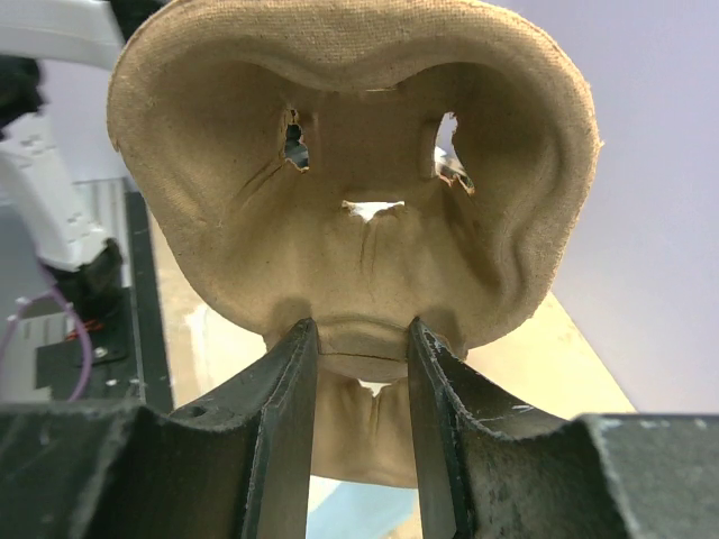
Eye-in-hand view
Checking: how far is the spot at (544, 75) from my camera right now (cm)?
Answer:
8.0 centimetres
Checking: how far is the spot at (265, 145) from my camera right now (cm)?
Answer:
12.9 centimetres
Checking: how far is the spot at (672, 290) from my camera right now (cm)?
Answer:
65.6 centimetres
Checking: how far is the spot at (163, 168) from my camera right now (cm)?
Answer:
10.4 centimetres
Checking: how far is the spot at (140, 64) from my camera right now (cm)?
Answer:
8.5 centimetres
Checking: how far is the spot at (336, 54) from my camera right now (cm)?
Answer:
8.0 centimetres
I'd like the distance from the camera to the spot at (62, 270). Measure in cm.
Answer:
55.8 centimetres
Can you estimate how far the spot at (163, 168) is from the spot at (62, 270) (cm)?
Answer:
56.9 centimetres
